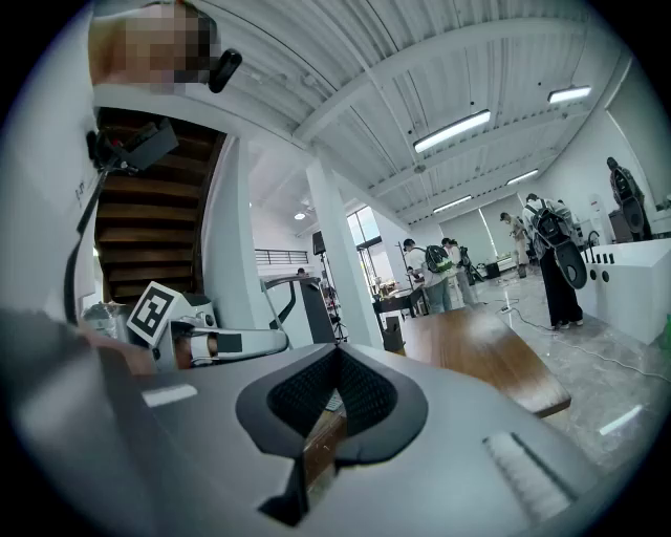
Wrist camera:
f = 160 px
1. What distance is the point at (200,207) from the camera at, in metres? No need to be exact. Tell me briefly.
1.3m.
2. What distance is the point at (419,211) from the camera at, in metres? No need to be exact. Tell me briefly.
4.1m.
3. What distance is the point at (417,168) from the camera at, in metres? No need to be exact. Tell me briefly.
2.0m.
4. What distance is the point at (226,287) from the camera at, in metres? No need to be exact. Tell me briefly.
1.1m.
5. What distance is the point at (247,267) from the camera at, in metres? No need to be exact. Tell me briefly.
0.9m.
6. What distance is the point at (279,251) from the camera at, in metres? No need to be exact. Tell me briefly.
7.1m.
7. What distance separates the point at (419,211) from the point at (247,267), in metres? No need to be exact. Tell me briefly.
Looks like 4.6m.
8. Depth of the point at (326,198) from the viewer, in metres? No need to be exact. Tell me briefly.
It's roughly 1.6m from the lens.
